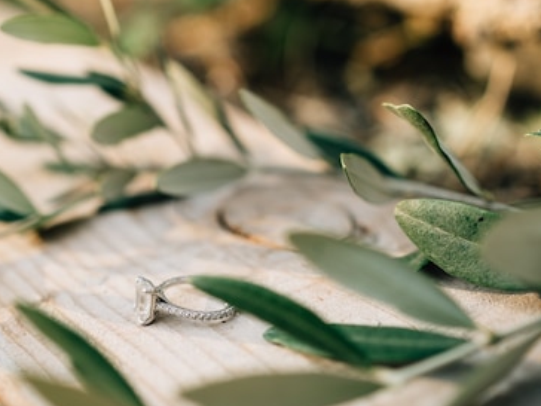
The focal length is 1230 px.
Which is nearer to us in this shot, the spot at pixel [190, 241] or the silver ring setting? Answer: Between the spot at pixel [190, 241] and the silver ring setting, the one more in the foreground is the silver ring setting.
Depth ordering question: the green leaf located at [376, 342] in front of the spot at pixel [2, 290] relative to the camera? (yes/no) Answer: yes
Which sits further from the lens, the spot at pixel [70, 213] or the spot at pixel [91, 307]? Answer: Measured from the camera, the farther of the spot at pixel [91, 307] and the spot at pixel [70, 213] is the spot at pixel [70, 213].
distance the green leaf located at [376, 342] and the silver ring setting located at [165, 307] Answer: The distance from the green leaf located at [376, 342] to the silver ring setting located at [165, 307] is 5.2 cm.
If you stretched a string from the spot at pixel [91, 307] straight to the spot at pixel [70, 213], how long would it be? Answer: The real-world distance between the spot at pixel [91, 307] and the spot at pixel [70, 213] is approximately 5.7 cm.
